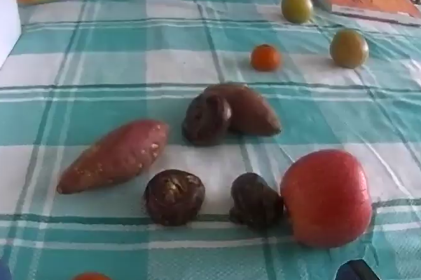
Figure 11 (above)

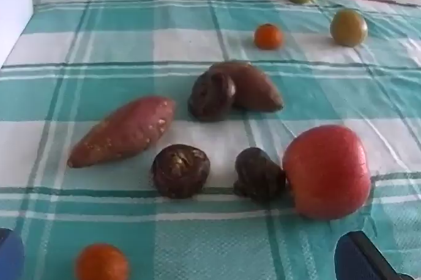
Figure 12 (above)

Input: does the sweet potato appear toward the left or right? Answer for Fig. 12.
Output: left
